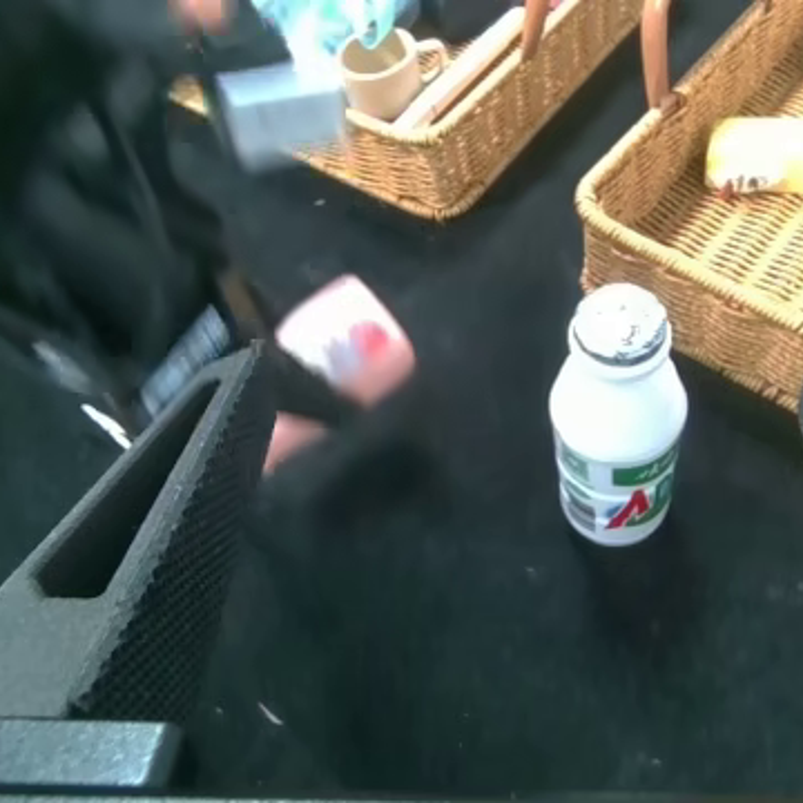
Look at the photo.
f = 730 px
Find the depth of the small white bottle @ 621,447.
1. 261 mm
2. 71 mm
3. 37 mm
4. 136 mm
1

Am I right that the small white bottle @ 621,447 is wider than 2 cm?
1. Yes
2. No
1

